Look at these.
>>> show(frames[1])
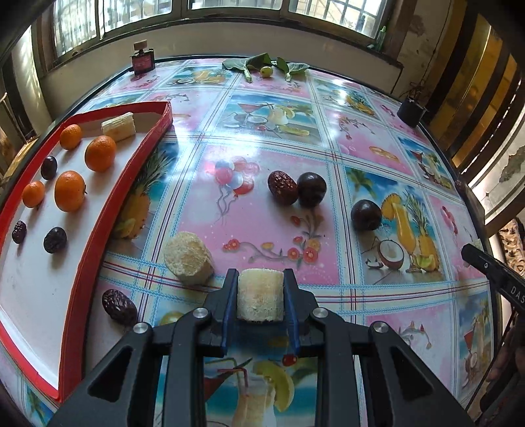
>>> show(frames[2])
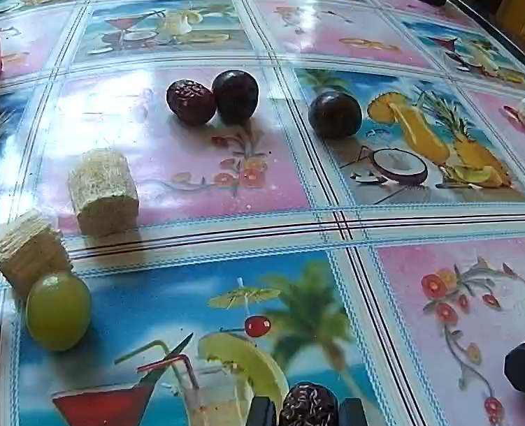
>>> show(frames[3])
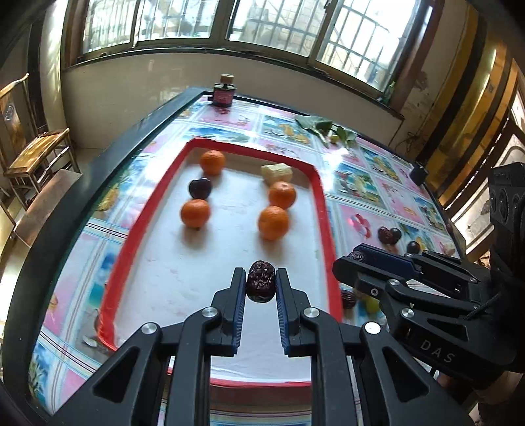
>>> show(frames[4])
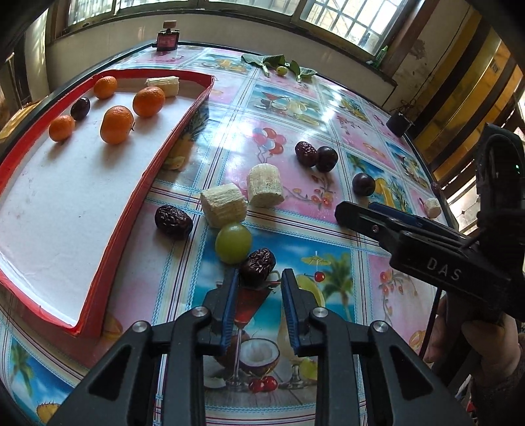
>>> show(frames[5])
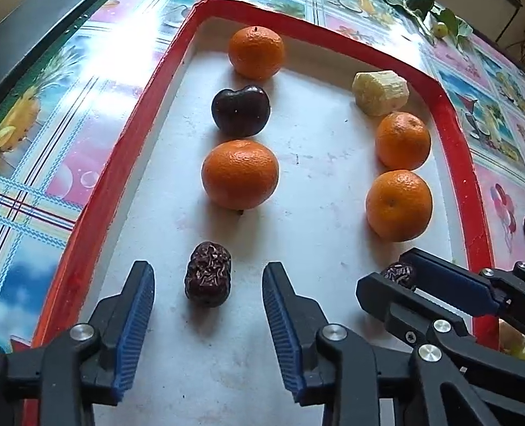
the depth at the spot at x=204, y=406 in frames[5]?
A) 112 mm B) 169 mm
A
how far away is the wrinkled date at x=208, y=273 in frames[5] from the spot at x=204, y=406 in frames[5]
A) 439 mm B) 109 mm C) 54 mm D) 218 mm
C
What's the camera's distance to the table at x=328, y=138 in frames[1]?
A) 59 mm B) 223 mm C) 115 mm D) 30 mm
B
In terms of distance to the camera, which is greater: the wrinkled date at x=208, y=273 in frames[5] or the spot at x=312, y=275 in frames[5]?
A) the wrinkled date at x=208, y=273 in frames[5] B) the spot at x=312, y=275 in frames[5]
B
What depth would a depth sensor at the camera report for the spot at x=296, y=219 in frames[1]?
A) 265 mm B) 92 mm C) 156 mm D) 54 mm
C
